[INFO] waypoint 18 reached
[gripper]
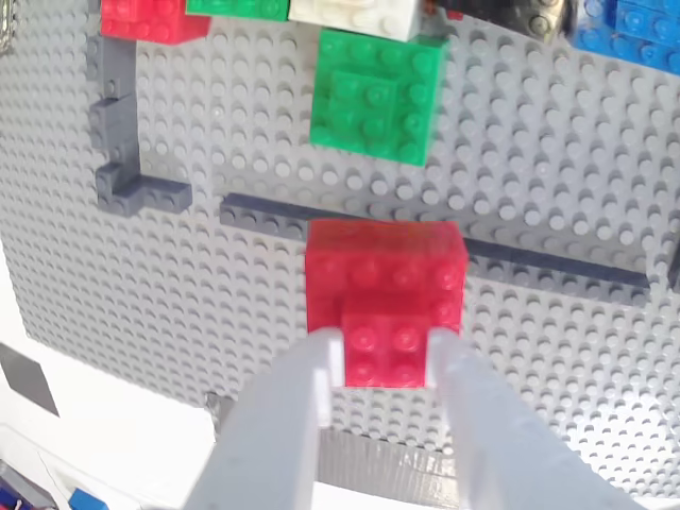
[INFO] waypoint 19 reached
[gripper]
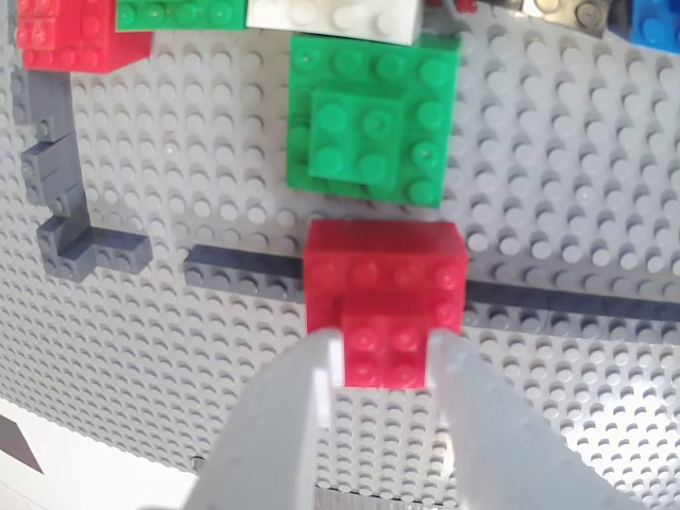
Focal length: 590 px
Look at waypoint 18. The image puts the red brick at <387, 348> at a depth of 117 mm.
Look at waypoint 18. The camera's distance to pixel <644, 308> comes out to 179 mm.
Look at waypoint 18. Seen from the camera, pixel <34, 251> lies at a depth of 260 mm.
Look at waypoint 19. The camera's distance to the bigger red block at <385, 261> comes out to 120 mm.
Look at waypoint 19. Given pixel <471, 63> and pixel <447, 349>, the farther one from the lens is pixel <471, 63>.
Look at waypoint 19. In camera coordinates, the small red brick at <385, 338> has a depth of 116 mm.
